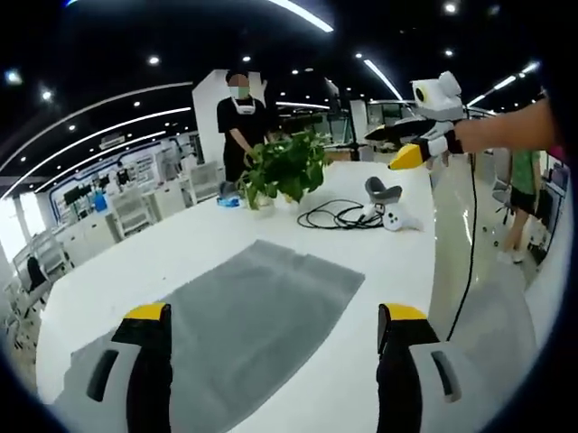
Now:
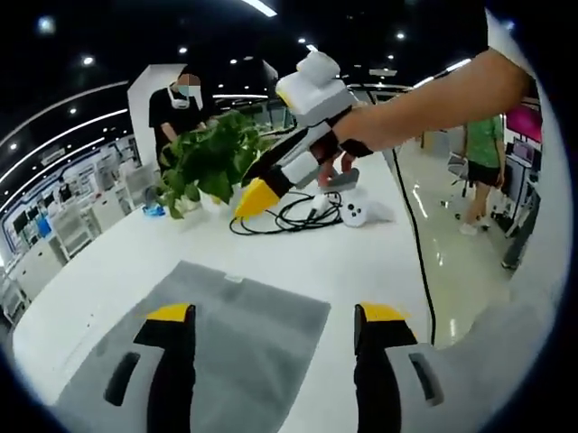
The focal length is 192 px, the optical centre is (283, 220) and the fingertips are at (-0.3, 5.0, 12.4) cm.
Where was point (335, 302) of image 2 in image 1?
[368, 276]
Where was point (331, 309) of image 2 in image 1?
[365, 280]
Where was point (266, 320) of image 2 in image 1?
[320, 281]
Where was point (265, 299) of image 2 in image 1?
[322, 268]
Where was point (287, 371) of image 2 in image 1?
[328, 315]
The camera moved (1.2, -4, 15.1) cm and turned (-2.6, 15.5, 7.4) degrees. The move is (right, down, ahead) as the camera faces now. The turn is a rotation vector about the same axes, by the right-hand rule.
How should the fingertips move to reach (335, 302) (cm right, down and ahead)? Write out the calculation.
In image 1: (368, 276)
Lens distortion: small
With the camera's turn undone = (368, 276) rotated by (2.6, -15.5, -7.4) degrees = (316, 255)
Shift in y = 255 - 302 = -47 px
Pixels from centre = 255 - 220 = 35 px
Depth = (focal length × move down - pixels from centre × move ahead) / shift = (192 × (-4) - 35 × 15.1) / (-47) = (-768 - 528.5) / (-47) = -1296.5 / (-47) = 27.6 cm
Right of the camera ≈ 8.2 cm
Down from the camera ≈ 13.1 cm
Offset = (right, down, depth) - fingertips = (8.2, 13.1, 27.6) - (-0.3, 5.0, 12.4) = (8.5, 8.1, 15.2) cm
Would closing now pinch that exact spot? no
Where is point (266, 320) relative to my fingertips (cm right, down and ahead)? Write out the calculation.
In image 1: (320, 281)
Lens distortion: too large to triangulate
Estimated depth ≈ 25.7 cm
Right of the camera ≈ -2.4 cm
Down from the camera ≈ 15.0 cm
Offset = (right, down, depth) - fingertips = (-2.4, 15.0, 25.7) - (-0.3, 5.0, 12.4) = (-2.1, 10.0, 13.3) cm
Would closing now pinch that exact spot? no
